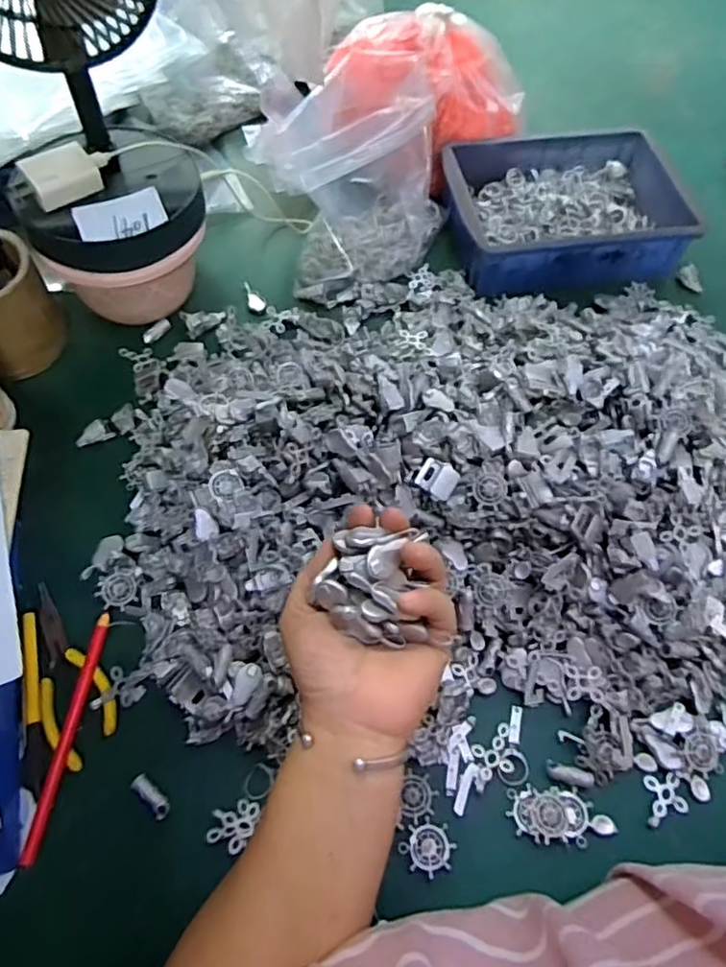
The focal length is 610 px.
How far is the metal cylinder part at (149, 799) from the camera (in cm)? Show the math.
Opposite edges: (135, 776), (167, 816)
Real size across the line of sight ≈ 3.3 cm
Size in the image = √((167 − 135)² + (816 − 776)²) = 51 px
Distance = focal length × real size / size in the image = 610 × 3.3 / 51 = 39.5 cm
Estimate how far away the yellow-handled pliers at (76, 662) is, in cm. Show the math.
Opposite edges: (42, 583), (75, 772)
Real size across the line of sight ≈ 14.0 cm
Size in the image = √((75 − 42)² + (772 − 583)²) = 192 px
Distance = focal length × real size / size in the image = 610 × 14.0 / 192 = 44.5 cm
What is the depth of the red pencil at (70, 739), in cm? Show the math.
Opposite edges: (107, 612), (24, 869)
Real size across the line of sight ≈ 18.5 cm
Size in the image = √((107 − 24)² + (869 − 612)²) = 270 px
Distance = focal length × real size / size in the image = 610 × 18.5 / 270 = 41.8 cm
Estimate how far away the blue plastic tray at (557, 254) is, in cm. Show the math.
Opposite edges: (450, 229), (696, 211)
Real size across the line of sight ≈ 26.3 cm
Size in the image = √((696 − 450)² + (229 − 211)²) = 247 px
Distance = focal length × real size / size in the image = 610 × 26.3 / 247 = 65.0 cm
